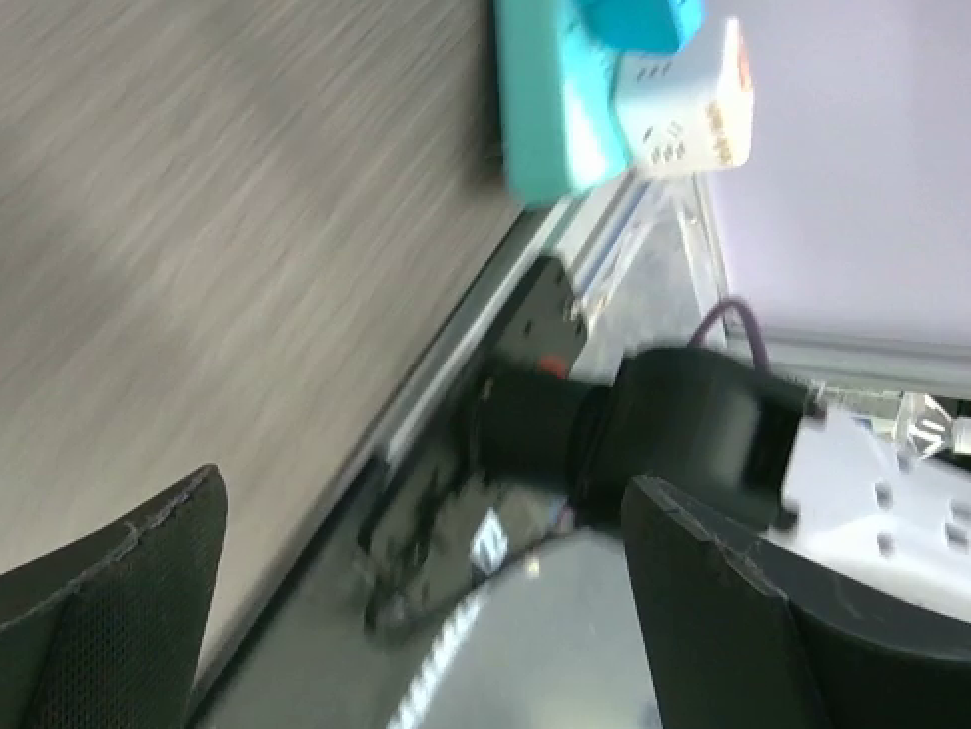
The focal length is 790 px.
**If someone looks at a mirrored copy of this photo, which side, right or left, should they search for the white plug cube @ column 688, row 102?**
left

**Rotating the image by a half turn, which half holds the white plug cube @ column 688, row 102, left or right?**
left

